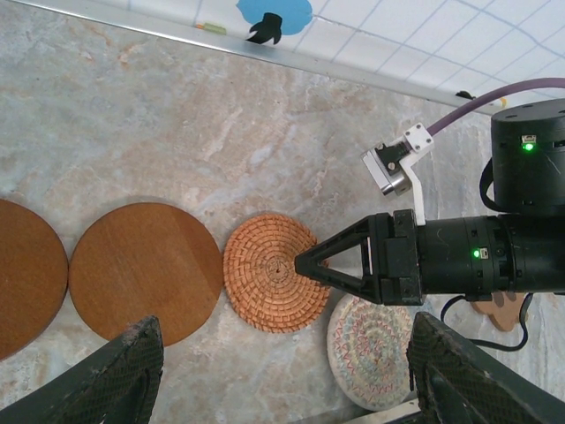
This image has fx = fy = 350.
How big is the gap between the gripper tips and the wicker coaster near (x=279, y=300)? Measure in centimeters. Roughly is fine.
21cm.
Q: how far are the fingertips from the wooden coaster near (x=146, y=261)? Measure in centimeters. Roughly is fine.
19cm.
